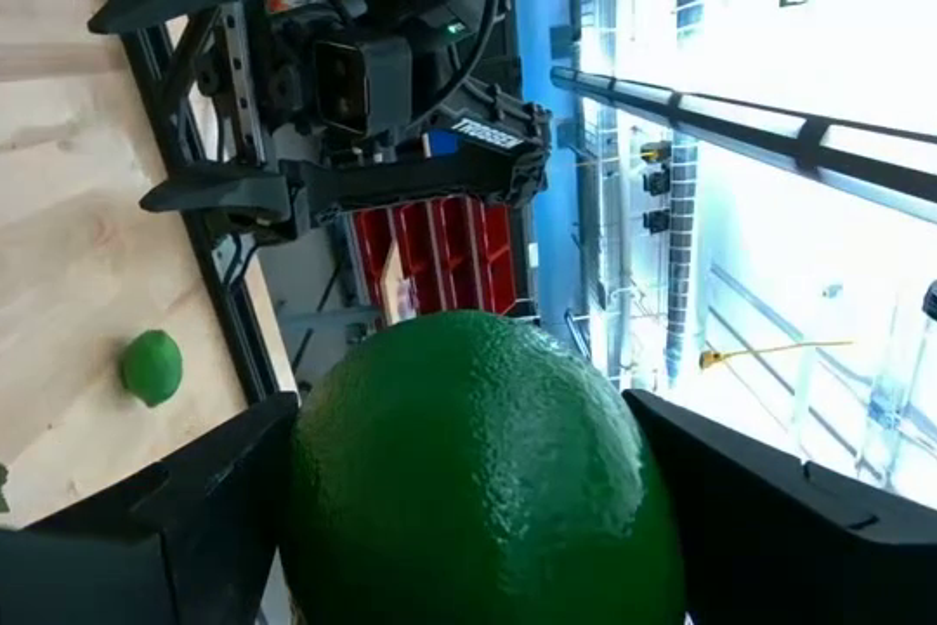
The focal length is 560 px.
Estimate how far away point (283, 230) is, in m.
0.336
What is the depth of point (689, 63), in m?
3.464
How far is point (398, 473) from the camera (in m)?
0.074
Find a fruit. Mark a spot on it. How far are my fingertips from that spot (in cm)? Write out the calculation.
Where the fingertips would meet: at (455, 411), depth ≈ 10.9 cm
Fruit: at (478, 513), depth ≈ 7.0 cm
Forward = object depth - fingertip depth = 7.0 - 10.9 = -3.9 cm
Right of the fingertips ≈ -0.1 cm
Down from the fingertips ≈ 0.6 cm
Straight-line distance = √(forward² + right² + down²) = √((-3.9)² + (-0.1)² + 0.6²) = 3.9 cm
